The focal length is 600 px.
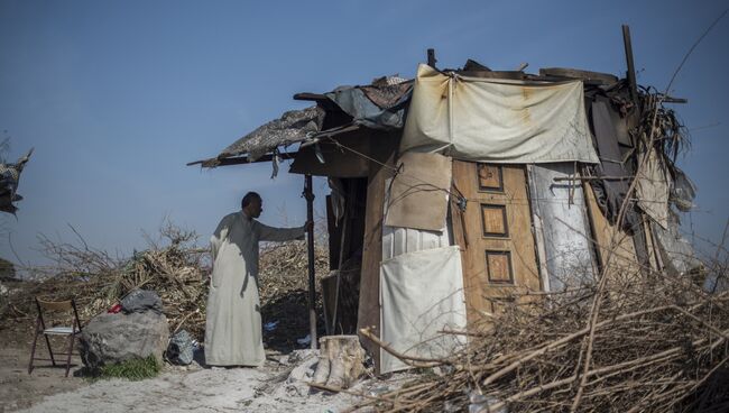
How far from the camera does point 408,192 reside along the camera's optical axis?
733cm

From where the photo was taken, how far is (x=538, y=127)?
7676mm

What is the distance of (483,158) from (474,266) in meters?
1.36

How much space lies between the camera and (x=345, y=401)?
580 cm

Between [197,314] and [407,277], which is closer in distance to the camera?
[407,277]

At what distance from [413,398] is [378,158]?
14.9ft

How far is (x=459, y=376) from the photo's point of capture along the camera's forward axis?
145 inches

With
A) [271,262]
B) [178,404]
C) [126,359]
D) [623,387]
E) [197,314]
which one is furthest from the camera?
[271,262]

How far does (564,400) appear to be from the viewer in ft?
11.7

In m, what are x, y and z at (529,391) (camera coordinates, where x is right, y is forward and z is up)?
(0.96, 3.46, -1.07)

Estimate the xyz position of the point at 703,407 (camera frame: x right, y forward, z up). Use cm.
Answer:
(201, 354, -119)

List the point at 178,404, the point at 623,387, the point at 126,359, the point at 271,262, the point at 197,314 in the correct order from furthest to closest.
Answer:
the point at 271,262 > the point at 197,314 > the point at 126,359 > the point at 178,404 > the point at 623,387

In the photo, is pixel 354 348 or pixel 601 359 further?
pixel 354 348

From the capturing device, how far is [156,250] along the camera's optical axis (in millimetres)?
11148

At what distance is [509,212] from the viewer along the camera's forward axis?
7.54 m

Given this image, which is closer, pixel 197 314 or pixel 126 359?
pixel 126 359

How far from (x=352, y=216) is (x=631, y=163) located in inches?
162

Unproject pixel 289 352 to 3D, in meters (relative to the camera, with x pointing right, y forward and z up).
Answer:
(-1.12, 9.02, -2.20)

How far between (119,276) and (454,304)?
6843mm

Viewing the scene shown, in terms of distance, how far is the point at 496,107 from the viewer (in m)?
7.60

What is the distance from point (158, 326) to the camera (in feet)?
26.0

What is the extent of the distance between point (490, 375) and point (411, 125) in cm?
423

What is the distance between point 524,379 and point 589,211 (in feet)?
15.3
